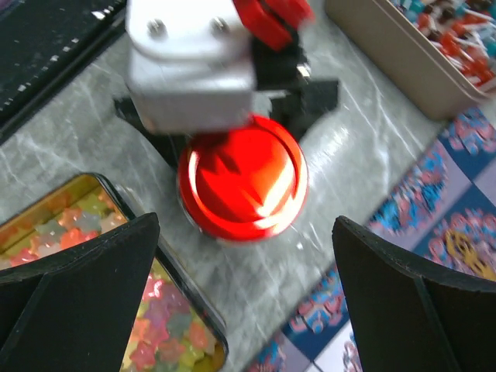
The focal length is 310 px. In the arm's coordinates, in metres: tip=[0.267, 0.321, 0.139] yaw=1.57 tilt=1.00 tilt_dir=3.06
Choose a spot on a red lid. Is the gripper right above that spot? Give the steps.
Red lid: pixel (243, 177)
Where the gripper would land: (243, 222)
Gap right in the picture ≈ 0.000 m
Gap up in the picture ≈ 0.021 m
Picture right, in the arm's axes = (cos(yaw), sin(yaw)) = (cos(1.57), sin(1.57)) = (0.001, 1.000)
Picture up, in the arm's axes = (-sin(yaw), cos(yaw)) = (-1.000, 0.001)
Move = gap right * picture right + gap up * picture up = 0.000 * (0.001, 1.000) + 0.021 * (-1.000, 0.001) = (-0.021, 0.000) m
Target = tip + move = (0.267, 0.321) + (-0.021, 0.000) = (0.246, 0.321) m
Distance to move = sqrt((-0.021)^2 + 0.000^2) = 0.021 m
Lined up (within 0.02 m)? 0.021 >= 0.02, so no
